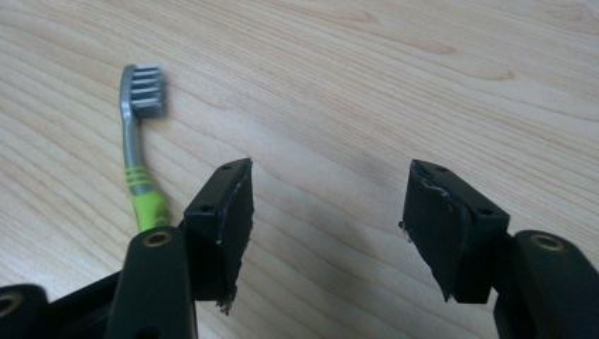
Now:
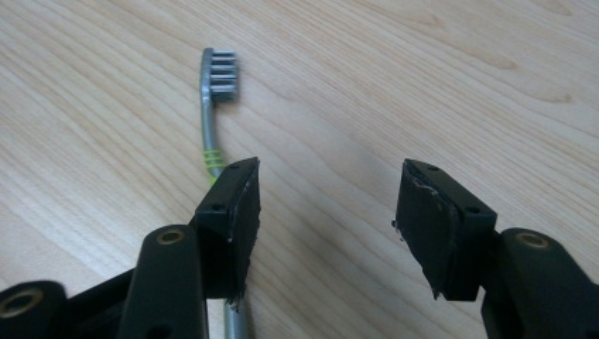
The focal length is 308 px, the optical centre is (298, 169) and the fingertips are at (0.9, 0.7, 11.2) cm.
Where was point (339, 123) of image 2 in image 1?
[276, 125]
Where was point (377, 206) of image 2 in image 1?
[325, 208]
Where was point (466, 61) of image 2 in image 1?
[404, 50]
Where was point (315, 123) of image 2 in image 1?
[251, 128]
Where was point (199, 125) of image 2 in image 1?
[122, 142]
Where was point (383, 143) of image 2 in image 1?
[325, 140]
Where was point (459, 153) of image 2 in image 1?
[407, 141]
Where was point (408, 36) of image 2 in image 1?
[342, 33]
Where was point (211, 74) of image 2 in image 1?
[131, 89]
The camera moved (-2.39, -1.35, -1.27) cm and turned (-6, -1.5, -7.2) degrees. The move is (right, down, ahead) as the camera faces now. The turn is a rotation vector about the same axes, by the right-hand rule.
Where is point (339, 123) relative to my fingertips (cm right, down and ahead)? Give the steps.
In image 1: (276, 125)
Lens distortion: small
Without the rotation = (276, 125) rotated by (6, 1.5, 7.2) degrees = (292, 90)
Shift in x = 292 - 339 = -47 px
Pixels from centre = 292 - 298 = -6 px
Depth = (focal length * move right - pixels from centre * move ahead) / shift = (308 * (-2.39) - (-6) * (-1.27)) / (-47) = (-736.12 - 7.62) / (-47) = -743.74 / (-47) = 15.8 cm
Right of the camera = (x - centre x) * depth / focal length = (339 - 298) * 15.8 / 308 = 2.1 cm
Down from the camera = (y - centre y) * depth / focal length = (123 - 169) * 15.8 / 308 = -2.4 cm
From the fingertips = (right, down, depth) - fingertips = (2.1, -2.4, 15.8) - (0.9, 0.7, 11.2) = (1.2, -3.1, 4.6) cm
If I closed now, would that point be between the fingertips? no
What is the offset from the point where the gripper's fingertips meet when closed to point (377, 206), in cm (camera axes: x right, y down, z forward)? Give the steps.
In image 1: (325, 208)
Lens distortion: small
Without the rotation = (325, 208) rotated by (6, 1.5, 7.2) degrees = (330, 179)
Shift in x = 330 - 377 = -47 px
Pixels from centre = 330 - 298 = 32 px
Depth = (focal length * move right - pixels from centre * move ahead) / shift = (308 * (-2.39) - 32 * (-1.27)) / (-47) = (-736.12 - (-40.64)) / (-47) = -695.48 / (-47) = 14.8 cm
Right of the camera = (x - centre x) * depth / focal length = (377 - 298) * 14.8 / 308 = 3.8 cm
Down from the camera = (y - centre y) * depth / focal length = (206 - 169) * 14.8 / 308 = 1.8 cm
From the fingertips = (right, down, depth) - fingertips = (3.8, 1.8, 14.8) - (0.9, 0.7, 11.2) = (2.9, 1.1, 3.6) cm
If I closed now, would that point be between the fingertips? no
